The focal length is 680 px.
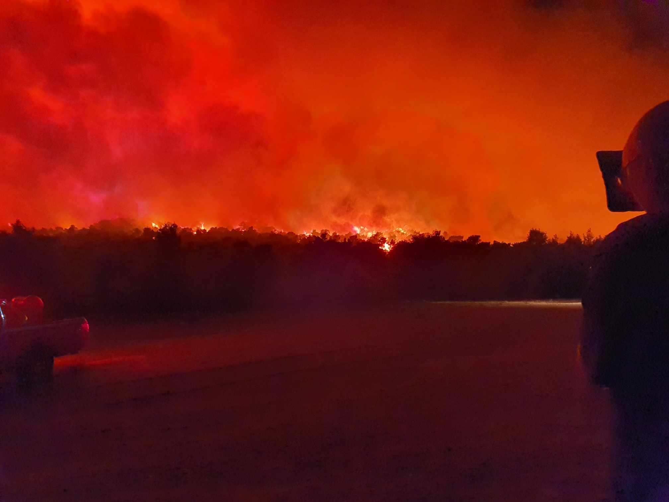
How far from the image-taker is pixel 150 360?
13359 millimetres

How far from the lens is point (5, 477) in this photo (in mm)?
5844

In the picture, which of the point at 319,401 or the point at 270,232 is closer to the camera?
the point at 319,401

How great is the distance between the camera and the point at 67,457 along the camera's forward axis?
646 cm

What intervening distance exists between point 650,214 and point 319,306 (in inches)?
1096

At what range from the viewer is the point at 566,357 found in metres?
12.6

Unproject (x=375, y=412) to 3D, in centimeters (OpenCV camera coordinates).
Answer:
(49, 195, 819)

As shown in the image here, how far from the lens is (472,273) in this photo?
142 feet

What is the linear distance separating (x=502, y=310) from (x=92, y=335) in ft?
46.9

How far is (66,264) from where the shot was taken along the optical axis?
2991cm

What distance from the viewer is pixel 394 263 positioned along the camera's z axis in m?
41.2

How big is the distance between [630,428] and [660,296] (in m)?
0.58

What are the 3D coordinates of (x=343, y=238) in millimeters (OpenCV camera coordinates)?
(538, -742, 41562)

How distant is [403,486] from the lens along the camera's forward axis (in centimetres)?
553

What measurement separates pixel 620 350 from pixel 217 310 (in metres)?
27.0

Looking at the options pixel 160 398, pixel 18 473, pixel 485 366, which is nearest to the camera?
pixel 18 473

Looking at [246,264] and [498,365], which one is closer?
[498,365]

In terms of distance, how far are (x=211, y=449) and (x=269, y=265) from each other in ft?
94.2

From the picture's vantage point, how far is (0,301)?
10.8m

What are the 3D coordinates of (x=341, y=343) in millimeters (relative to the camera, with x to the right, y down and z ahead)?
(169, 2094, 15383)

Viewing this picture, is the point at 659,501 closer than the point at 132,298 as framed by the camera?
Yes

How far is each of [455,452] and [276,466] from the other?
173 centimetres

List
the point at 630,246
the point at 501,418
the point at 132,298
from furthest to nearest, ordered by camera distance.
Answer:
the point at 132,298 → the point at 501,418 → the point at 630,246
